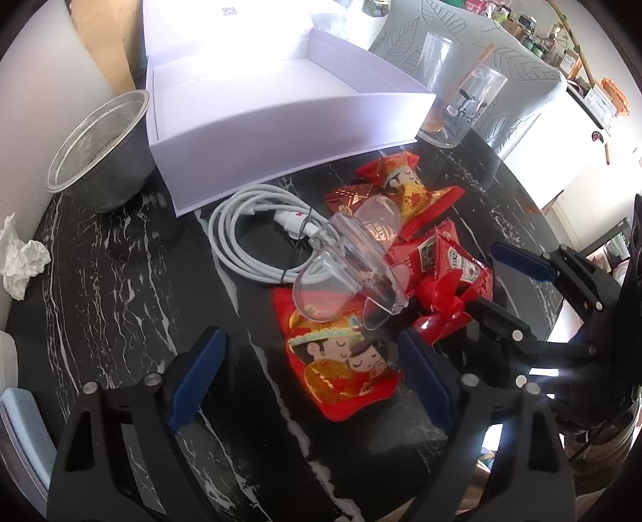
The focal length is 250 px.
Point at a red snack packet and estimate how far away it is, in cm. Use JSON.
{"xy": [340, 367], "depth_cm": 9.4}
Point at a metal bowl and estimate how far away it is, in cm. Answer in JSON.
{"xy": [108, 173], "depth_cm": 10.0}
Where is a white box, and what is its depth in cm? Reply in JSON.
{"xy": [273, 127], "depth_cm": 12.6}
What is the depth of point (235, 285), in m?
0.13
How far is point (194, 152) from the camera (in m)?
0.11
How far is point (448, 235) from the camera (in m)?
0.14
